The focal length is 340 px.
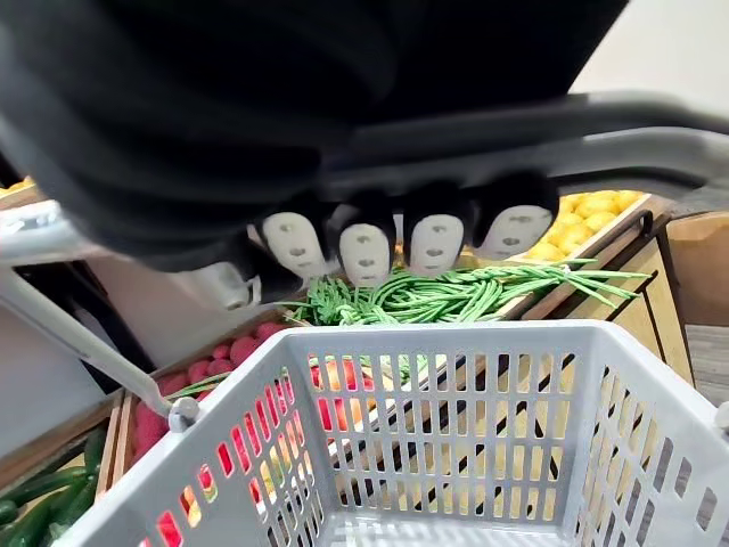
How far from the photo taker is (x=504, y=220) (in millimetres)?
79

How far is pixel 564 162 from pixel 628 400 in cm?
20.2

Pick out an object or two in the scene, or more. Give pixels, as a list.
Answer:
- basket [455,388]

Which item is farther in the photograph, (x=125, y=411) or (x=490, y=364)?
(x=125, y=411)

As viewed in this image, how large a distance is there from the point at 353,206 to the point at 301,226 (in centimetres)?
1.3

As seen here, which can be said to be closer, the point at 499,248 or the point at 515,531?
the point at 499,248

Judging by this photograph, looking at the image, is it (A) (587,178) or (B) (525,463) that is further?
(B) (525,463)

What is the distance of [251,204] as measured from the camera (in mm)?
66

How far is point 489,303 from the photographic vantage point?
0.585 metres

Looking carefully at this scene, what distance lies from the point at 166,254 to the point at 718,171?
0.115 m

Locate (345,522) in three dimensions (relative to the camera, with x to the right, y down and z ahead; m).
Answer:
(-0.010, 0.229, 0.333)

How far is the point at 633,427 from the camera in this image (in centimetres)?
20.3

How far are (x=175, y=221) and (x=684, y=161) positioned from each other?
10.0cm

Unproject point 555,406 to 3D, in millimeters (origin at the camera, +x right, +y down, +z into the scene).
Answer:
(155, 93, 267)

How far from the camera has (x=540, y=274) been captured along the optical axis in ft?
1.984

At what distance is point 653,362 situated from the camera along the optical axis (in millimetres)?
190

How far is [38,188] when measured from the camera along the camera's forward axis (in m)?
0.057

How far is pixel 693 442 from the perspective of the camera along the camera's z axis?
0.141 metres
